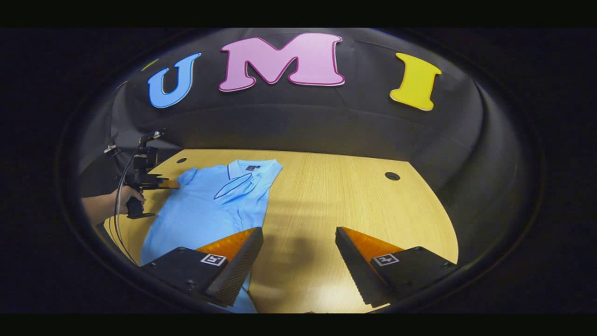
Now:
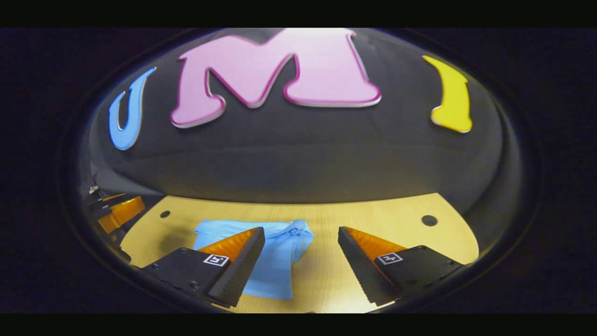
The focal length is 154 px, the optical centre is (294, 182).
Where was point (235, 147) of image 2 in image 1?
[256, 106]
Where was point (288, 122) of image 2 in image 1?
[289, 93]
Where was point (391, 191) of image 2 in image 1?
[360, 147]
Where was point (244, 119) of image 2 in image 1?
[264, 89]
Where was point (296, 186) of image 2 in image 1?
[291, 133]
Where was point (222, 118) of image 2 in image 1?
[251, 88]
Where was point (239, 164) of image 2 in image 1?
[257, 116]
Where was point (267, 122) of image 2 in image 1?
[277, 92]
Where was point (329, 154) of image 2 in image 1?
[312, 114]
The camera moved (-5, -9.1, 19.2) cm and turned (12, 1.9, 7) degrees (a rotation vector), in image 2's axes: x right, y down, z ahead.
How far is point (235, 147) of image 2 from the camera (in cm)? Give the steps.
Same point in image 1: (256, 106)
Lens distortion: too large to triangulate
Depth by eye ~ 28.5 cm
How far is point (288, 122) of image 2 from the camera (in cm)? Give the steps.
Same point in image 1: (289, 93)
Lens distortion: too large to triangulate
Depth by eye ~ 24.3 cm
